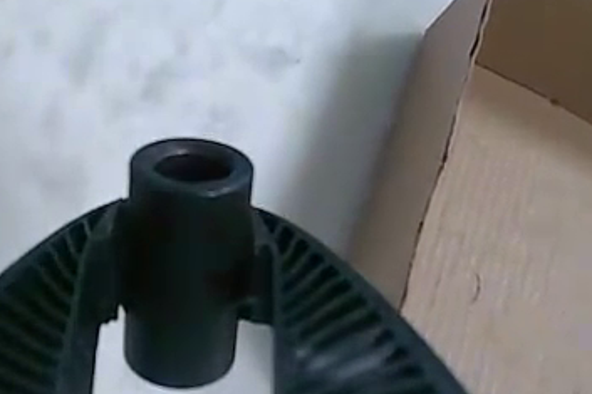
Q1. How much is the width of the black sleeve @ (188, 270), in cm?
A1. approximately 2.2 centimeters

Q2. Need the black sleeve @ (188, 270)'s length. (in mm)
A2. approximately 40 millimeters

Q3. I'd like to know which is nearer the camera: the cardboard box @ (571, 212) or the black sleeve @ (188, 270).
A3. the black sleeve

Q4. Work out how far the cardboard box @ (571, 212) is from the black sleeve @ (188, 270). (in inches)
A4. approximately 7.2 inches

